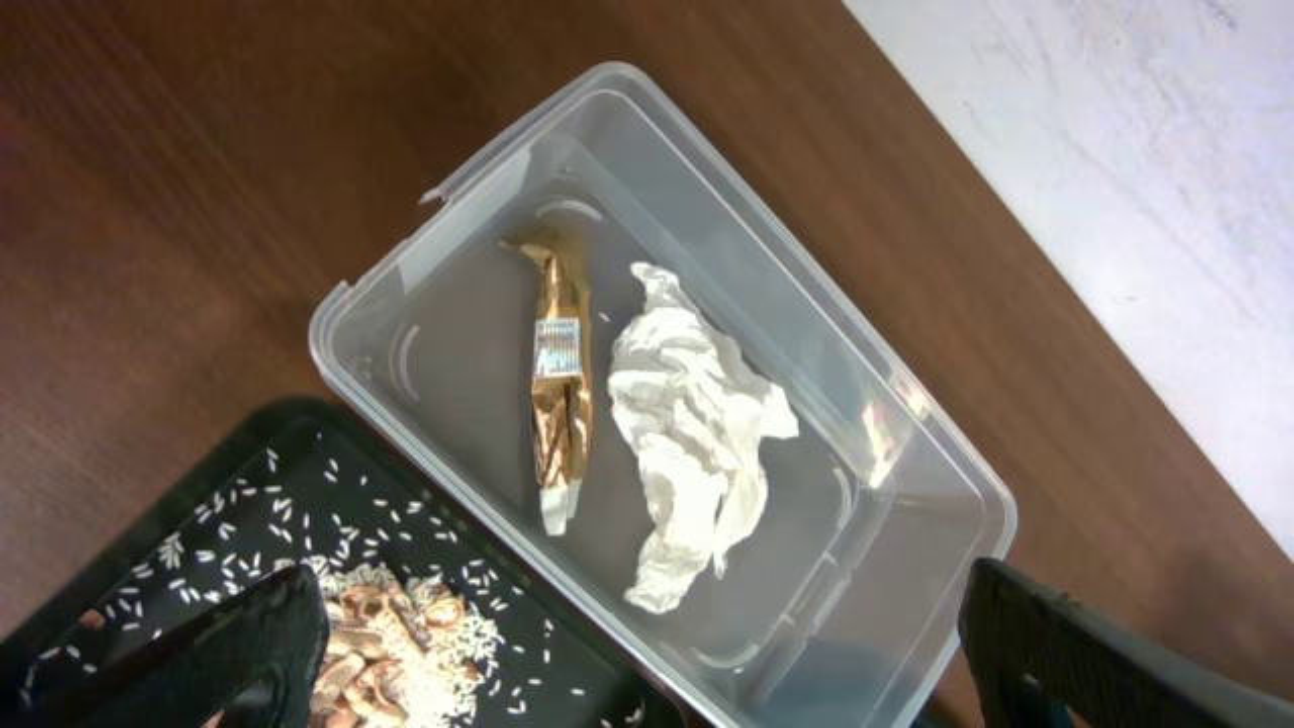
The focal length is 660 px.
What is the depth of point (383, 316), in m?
0.316
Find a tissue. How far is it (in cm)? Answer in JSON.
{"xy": [688, 437], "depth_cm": 35.5}
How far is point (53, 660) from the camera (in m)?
0.282
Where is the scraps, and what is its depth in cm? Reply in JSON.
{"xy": [395, 627], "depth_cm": 32.5}
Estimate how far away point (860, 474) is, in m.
0.433
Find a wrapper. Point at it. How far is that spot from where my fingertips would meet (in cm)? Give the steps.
Where the fingertips would meet: pixel (643, 598), depth ≈ 9.5 cm
Wrapper: pixel (561, 385), depth ≈ 34.0 cm
Forward = object depth − fingertip depth = 34.0 − 9.5 = 24.5 cm
Right of the fingertips ≈ -4.5 cm
Down from the fingertips ≈ -2.4 cm
Straight-line distance = √(forward² + right² + down²) = √(24.5² + (-4.5)² + (-2.4)²) = 25.0 cm
